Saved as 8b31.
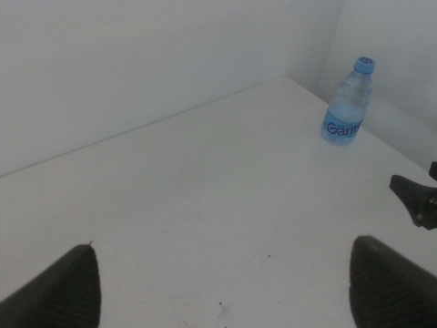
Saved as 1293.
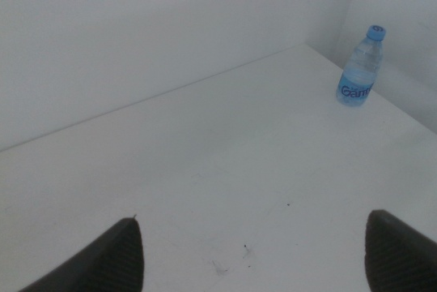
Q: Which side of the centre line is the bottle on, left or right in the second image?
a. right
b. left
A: a
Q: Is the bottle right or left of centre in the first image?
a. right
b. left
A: a
